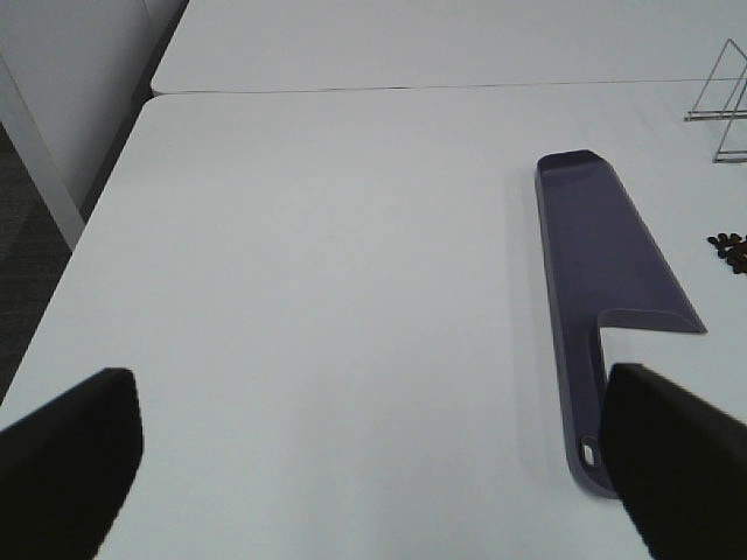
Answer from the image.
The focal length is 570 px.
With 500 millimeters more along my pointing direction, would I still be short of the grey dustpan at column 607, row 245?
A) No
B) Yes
A) No

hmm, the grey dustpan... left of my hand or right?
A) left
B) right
B) right

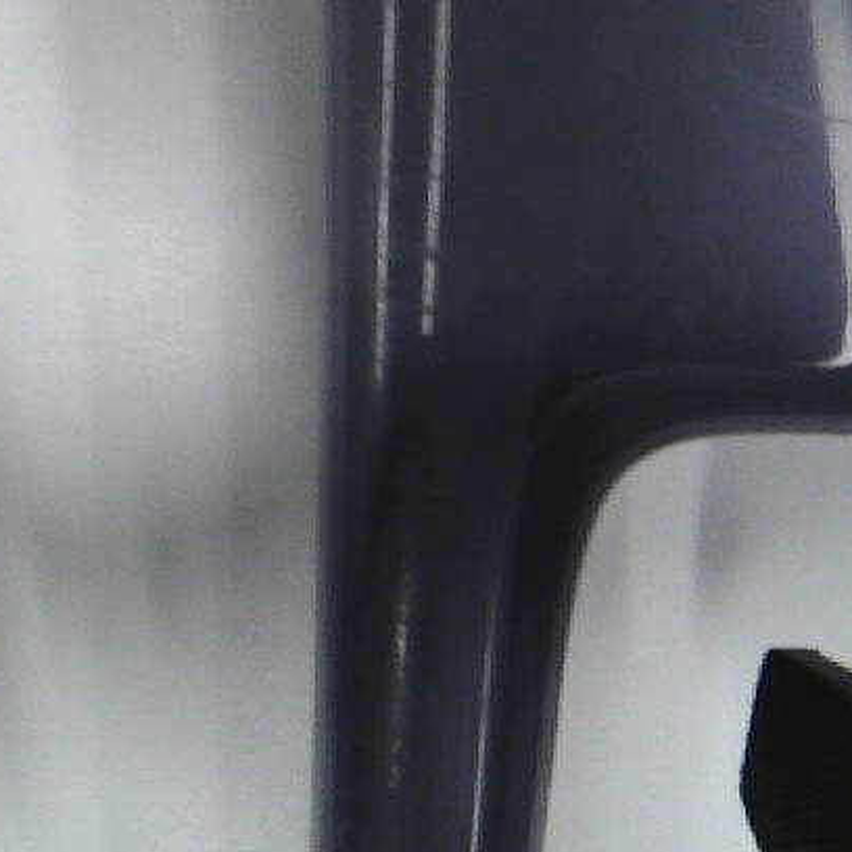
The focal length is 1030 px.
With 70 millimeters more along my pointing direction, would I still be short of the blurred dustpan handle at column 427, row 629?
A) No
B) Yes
A) No

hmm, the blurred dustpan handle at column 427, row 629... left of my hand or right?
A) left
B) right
B) right

